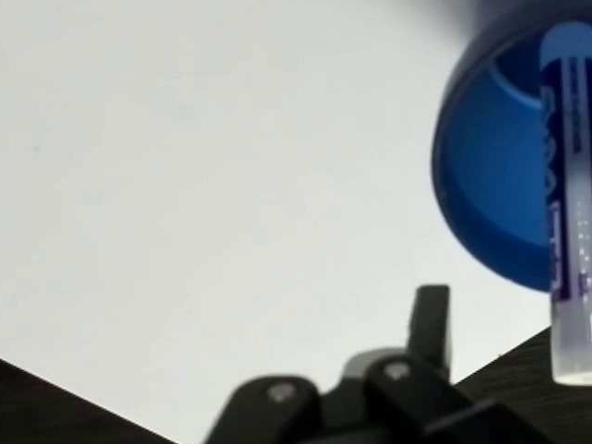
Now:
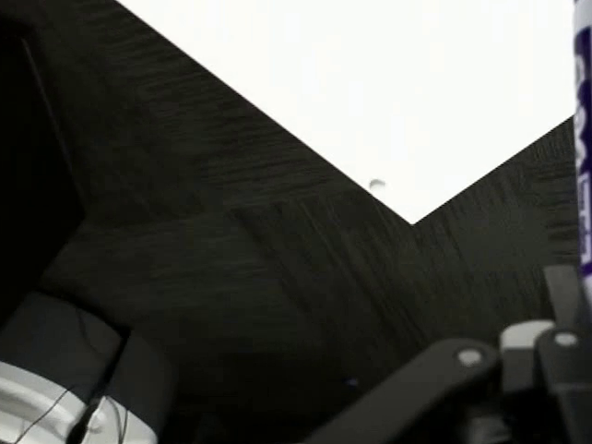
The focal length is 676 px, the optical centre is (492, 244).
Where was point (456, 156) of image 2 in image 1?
hidden
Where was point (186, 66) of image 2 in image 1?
hidden
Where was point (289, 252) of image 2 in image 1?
hidden
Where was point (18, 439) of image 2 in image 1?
out of view
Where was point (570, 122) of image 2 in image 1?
hidden
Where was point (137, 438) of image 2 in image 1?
out of view
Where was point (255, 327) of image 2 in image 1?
out of view
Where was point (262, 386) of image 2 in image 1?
out of view
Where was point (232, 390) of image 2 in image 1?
out of view
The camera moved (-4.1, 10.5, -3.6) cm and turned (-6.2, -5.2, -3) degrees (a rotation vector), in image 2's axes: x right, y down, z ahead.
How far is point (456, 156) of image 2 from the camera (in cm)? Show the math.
Same point in image 1: hidden, so can't triangulate
Estimated depth ≈ 39.8 cm
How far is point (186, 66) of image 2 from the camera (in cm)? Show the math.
Same point in image 1: hidden, so can't triangulate
Estimated depth ≈ 112.8 cm
